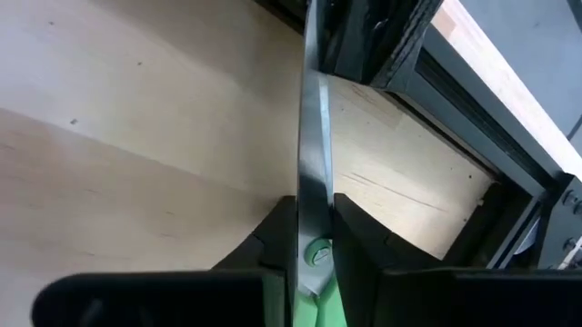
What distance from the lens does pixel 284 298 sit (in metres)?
0.06

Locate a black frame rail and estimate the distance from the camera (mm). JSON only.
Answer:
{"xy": [473, 127], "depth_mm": 108}

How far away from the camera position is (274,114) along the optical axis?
0.10 meters

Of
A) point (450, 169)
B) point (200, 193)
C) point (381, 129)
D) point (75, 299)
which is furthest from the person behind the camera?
point (450, 169)

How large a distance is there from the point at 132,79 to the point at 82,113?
0.049ft

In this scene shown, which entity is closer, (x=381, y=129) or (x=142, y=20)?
(x=142, y=20)

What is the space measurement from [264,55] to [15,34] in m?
0.06

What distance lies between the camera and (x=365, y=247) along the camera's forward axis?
0.07 metres

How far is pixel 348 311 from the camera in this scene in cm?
8.1

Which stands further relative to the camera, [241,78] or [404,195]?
[404,195]

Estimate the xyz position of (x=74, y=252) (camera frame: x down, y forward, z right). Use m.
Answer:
(0.026, 0.085, -0.063)

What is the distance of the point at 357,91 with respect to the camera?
10.4cm

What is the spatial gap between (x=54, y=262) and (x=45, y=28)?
63mm

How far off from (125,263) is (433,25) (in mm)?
116

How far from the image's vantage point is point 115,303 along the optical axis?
0.04 metres

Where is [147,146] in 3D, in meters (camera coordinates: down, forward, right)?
(-0.005, 0.083, -0.040)

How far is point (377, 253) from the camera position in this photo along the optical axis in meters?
0.06

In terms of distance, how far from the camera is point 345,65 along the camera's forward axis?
76 millimetres
